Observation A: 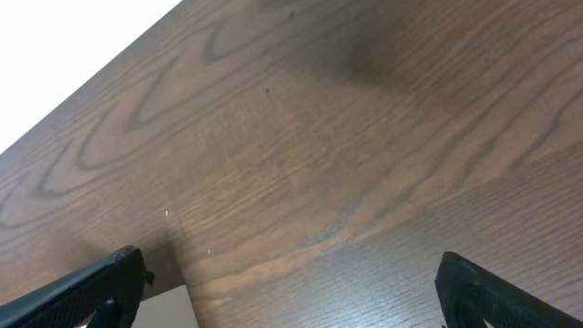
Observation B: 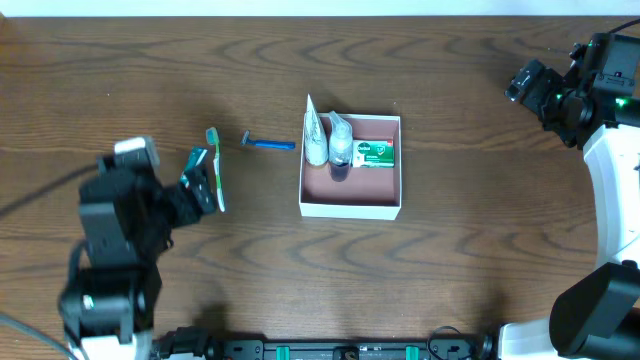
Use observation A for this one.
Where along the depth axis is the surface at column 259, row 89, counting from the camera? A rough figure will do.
33 centimetres

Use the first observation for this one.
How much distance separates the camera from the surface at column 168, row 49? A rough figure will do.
38 centimetres

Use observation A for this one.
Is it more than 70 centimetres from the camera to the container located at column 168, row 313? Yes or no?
No

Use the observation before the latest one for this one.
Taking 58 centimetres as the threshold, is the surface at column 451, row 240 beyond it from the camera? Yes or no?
No

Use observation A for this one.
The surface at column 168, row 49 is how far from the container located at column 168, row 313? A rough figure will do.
30 centimetres

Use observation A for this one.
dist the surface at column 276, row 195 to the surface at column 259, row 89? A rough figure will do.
11 centimetres

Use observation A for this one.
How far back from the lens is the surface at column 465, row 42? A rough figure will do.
26 centimetres

